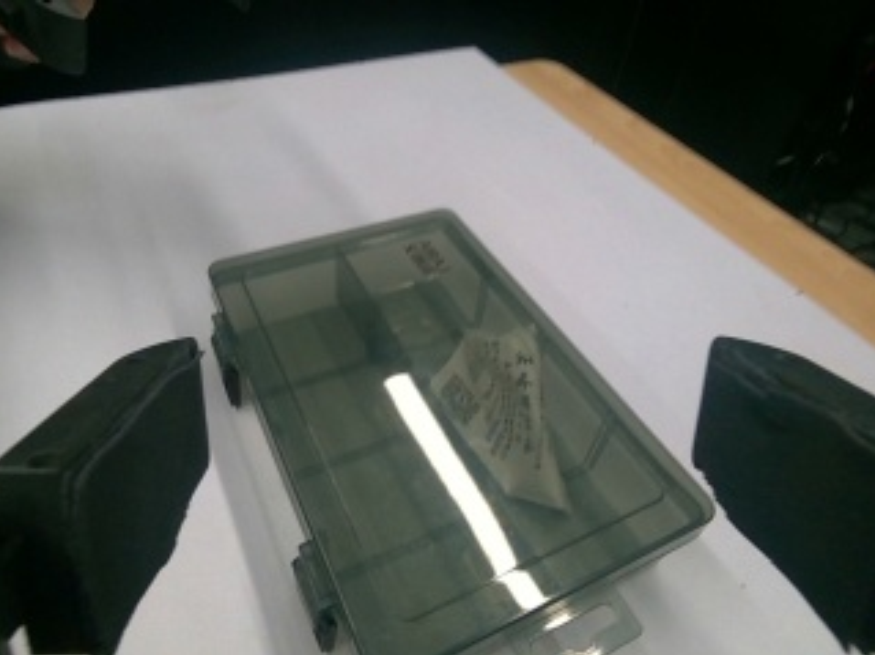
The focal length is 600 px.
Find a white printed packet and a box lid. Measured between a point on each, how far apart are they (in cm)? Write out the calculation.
White printed packet: pixel (489, 382), depth ~ 28.3 cm
Box lid: pixel (489, 486), depth ~ 25.8 cm
Gap across the image ~ 4.3 cm
Depth gap = 28.3 - 25.8 = 2.5 cm
Straight-line distance = sqrt(gap across the image**2 + depth gap**2) = sqrt(4.3**2 + 2.5**2) = 5.0 cm
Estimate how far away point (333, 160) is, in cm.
44.2
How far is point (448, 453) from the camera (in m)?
0.270
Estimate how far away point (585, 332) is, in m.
0.330
